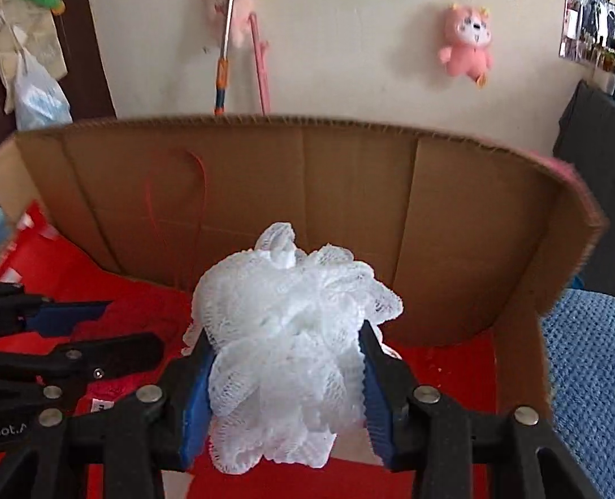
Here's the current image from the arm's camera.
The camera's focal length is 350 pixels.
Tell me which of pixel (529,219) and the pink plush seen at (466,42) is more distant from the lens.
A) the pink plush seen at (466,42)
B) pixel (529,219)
A) the pink plush seen at (466,42)
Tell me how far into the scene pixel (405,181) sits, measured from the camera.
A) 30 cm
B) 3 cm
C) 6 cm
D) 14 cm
D) 14 cm
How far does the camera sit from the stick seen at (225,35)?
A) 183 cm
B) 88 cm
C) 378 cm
B) 88 cm
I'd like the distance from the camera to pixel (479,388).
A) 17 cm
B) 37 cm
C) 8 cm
A) 17 cm
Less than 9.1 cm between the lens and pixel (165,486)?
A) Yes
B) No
B) No
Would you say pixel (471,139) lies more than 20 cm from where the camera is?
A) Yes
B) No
B) No
